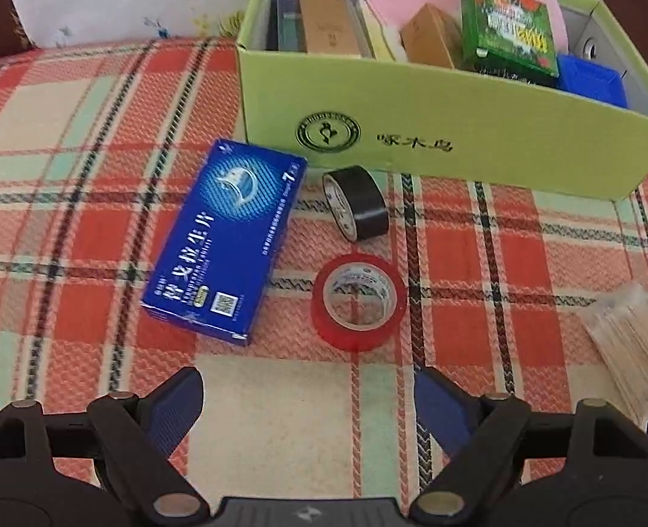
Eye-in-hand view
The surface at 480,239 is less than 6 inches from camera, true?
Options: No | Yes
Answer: No
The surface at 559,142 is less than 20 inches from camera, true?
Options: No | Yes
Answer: Yes
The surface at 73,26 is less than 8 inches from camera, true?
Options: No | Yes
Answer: No
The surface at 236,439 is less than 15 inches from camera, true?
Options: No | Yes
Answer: Yes
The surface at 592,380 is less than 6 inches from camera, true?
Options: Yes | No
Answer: No
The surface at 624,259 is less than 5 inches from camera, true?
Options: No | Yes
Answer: No
